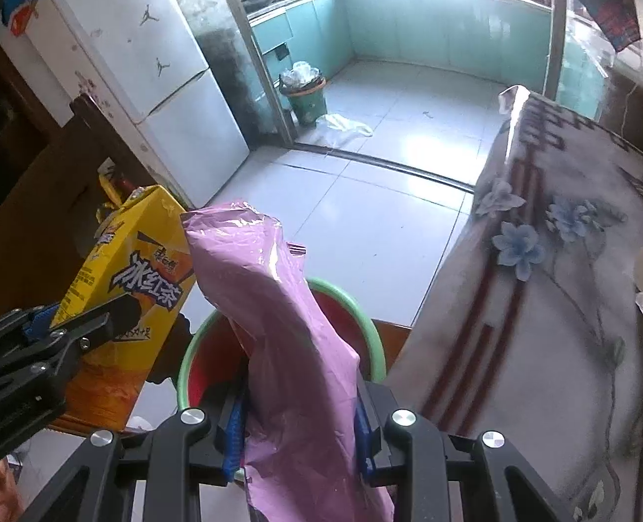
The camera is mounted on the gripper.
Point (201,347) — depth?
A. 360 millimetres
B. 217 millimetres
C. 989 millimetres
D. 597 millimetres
A
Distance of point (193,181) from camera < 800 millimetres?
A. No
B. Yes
A
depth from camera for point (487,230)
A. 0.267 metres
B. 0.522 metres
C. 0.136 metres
A
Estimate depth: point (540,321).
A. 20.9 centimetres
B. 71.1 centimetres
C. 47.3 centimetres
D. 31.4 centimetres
A
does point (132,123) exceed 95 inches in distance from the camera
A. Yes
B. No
B
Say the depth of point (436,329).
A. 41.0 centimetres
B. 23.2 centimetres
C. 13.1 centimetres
B
